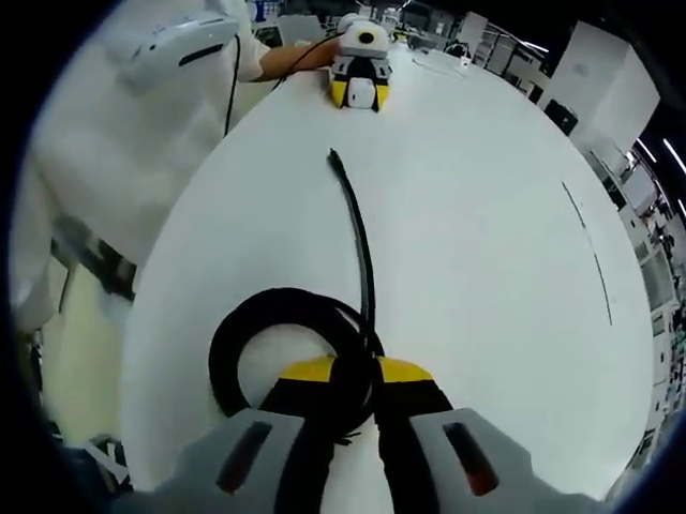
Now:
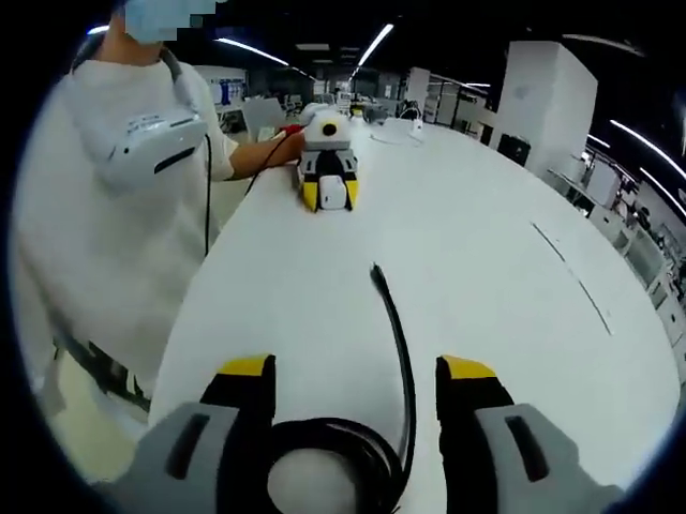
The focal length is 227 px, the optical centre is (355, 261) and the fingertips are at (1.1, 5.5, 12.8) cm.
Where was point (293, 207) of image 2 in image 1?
[319, 102]
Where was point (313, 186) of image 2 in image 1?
[342, 85]
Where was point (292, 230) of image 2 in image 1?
[314, 122]
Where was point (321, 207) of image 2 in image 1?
[347, 104]
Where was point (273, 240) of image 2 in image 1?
[294, 127]
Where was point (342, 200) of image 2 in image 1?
[369, 101]
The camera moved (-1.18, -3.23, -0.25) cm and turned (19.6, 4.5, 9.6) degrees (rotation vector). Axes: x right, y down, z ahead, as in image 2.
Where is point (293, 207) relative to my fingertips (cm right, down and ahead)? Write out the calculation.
Match in image 1: (319, 102)
Lens distortion: too large to triangulate
Estimated depth ≈ 31.9 cm
Right of the camera ≈ -9.1 cm
Down from the camera ≈ -8.0 cm
Offset = (right, down, depth) - fingertips = (-9.1, -8.0, 31.9) - (1.1, 5.5, 12.8) = (-10.2, -13.5, 19.1) cm
Between the fingers? no
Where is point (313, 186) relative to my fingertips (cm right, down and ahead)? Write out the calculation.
Match in image 1: (342, 85)
Lens distortion: too large to triangulate
Estimated depth ≈ 31.3 cm
Right of the camera ≈ -6.0 cm
Down from the camera ≈ -10.9 cm
Offset = (right, down, depth) - fingertips = (-6.0, -10.9, 31.3) - (1.1, 5.5, 12.8) = (-7.1, -16.4, 18.5) cm
Between the fingers? no
